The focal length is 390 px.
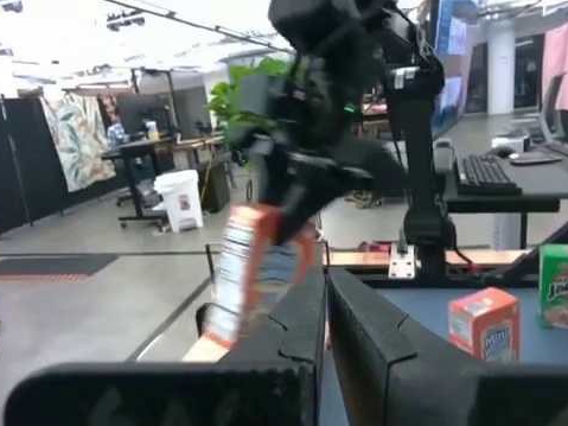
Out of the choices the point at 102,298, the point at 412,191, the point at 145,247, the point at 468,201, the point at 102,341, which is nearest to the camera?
the point at 412,191

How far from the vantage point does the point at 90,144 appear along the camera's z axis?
506.7 centimetres

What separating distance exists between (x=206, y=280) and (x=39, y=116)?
3.452 metres

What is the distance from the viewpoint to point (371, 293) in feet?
0.279

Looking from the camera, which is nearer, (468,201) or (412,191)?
(412,191)

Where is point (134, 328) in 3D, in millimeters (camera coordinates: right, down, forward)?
(-892, 687, 2296)

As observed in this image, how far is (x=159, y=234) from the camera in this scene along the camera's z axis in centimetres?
392.5

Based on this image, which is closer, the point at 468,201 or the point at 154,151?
the point at 468,201

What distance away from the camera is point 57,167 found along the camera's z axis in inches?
193.46

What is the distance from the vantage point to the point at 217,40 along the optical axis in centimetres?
473.9

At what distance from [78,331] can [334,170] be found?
8.255 ft

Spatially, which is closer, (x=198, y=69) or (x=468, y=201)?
(x=468, y=201)

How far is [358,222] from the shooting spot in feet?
11.358

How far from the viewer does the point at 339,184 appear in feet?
1.060

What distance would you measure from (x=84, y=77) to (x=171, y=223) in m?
2.528

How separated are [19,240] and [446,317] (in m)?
4.960

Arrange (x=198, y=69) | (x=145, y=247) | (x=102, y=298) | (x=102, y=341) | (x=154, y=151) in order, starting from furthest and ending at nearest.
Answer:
(x=198, y=69) > (x=154, y=151) > (x=145, y=247) > (x=102, y=298) > (x=102, y=341)

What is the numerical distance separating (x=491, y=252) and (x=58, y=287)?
3136 mm

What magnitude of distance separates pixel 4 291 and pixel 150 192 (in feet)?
5.780

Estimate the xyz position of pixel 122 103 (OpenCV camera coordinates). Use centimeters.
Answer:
(-167.5, -113.4, 401.2)

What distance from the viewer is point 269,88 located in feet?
0.958

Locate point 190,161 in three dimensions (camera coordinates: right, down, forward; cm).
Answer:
(-103.8, -56.6, 428.9)

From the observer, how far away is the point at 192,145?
4118 millimetres
